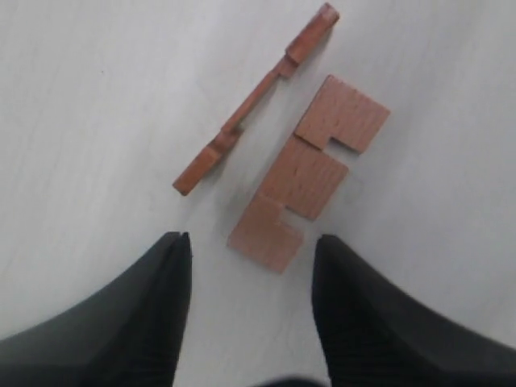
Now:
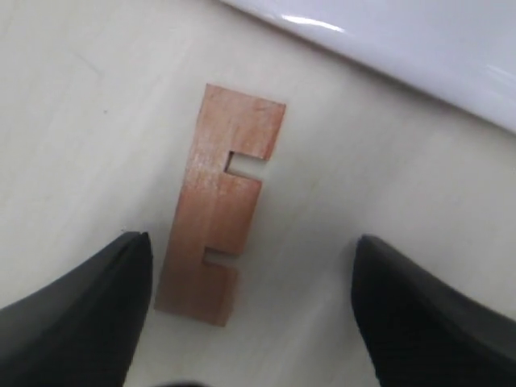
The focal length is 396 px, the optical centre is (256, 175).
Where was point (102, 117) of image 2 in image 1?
out of view
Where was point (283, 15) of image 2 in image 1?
out of view
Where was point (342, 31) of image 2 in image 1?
out of view
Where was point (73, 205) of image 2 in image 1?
[59, 50]
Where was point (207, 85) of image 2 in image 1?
out of view
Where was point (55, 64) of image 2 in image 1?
out of view
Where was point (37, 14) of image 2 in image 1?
out of view
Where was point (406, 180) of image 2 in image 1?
out of view
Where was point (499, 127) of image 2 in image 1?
out of view
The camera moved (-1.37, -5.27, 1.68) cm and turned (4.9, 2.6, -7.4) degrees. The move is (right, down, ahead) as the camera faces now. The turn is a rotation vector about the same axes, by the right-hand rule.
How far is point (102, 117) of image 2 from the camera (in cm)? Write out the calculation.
Same point in image 1: out of view, so can't triangulate
Depth ≈ 12.6 cm
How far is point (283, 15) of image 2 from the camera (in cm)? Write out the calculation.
Same point in image 1: out of view, so can't triangulate
Depth ≈ 11.6 cm
